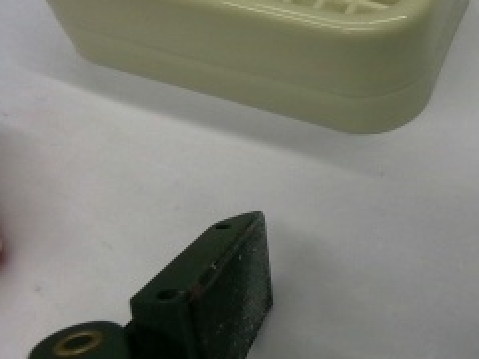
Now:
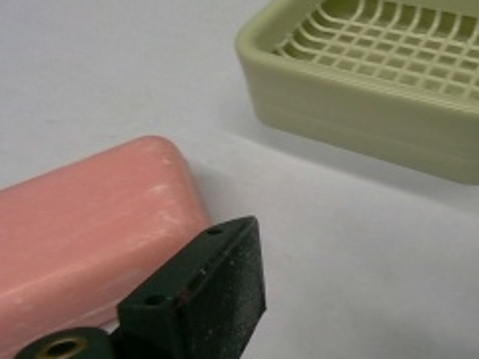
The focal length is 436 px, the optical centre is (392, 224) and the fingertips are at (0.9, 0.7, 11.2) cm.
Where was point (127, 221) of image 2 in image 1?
out of view
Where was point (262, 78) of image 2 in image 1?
out of view
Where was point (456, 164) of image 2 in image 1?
[338, 106]
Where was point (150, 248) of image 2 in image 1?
out of view
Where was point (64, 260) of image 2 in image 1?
out of view
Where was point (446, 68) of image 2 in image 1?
out of view
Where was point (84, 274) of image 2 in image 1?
out of view
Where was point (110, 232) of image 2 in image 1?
out of view
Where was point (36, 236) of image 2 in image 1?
out of view
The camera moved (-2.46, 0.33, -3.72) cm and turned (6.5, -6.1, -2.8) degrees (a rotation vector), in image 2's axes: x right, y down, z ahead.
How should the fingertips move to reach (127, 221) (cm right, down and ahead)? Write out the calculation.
Same point in image 1: out of view, so can't triangulate
Depth by eye ≈ 13.0 cm
Right of the camera = (x − centre x) × depth / focal length = (127 − 392) × 13.0 / 436 = -7.9 cm
Down from the camera = (y − centre y) × depth / focal length = (221 − 224) × 13.0 / 436 = -0.1 cm
Offset = (right, down, depth) − fingertips = (-7.9, -0.1, 13.0) − (0.9, 0.7, 11.2) = (-8.8, -0.8, 1.8) cm
Between the fingers? no
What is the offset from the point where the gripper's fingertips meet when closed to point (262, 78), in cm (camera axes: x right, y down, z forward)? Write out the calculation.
Same point in image 1: out of view, so can't triangulate
Depth by eye ≈ 17.0 cm
Right of the camera = (x − centre x) × depth / focal length = (262 − 392) × 17.0 / 436 = -5.1 cm
Down from the camera = (y − centre y) × depth / focal length = (78 − 224) × 17.0 / 436 = -5.7 cm
Offset = (right, down, depth) − fingertips = (-5.1, -5.7, 17.0) − (0.9, 0.7, 11.2) = (-6.0, -6.4, 5.8) cm
Between the fingers? no
